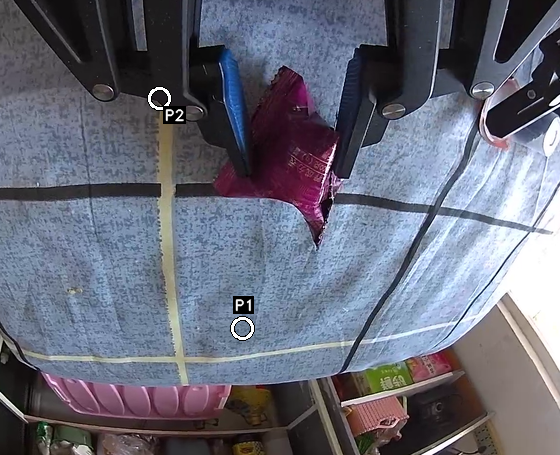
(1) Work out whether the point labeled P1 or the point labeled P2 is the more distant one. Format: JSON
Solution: {"answer": "point labeled P1"}
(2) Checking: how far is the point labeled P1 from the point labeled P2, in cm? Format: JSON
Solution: {"answer_cm": 17.9}
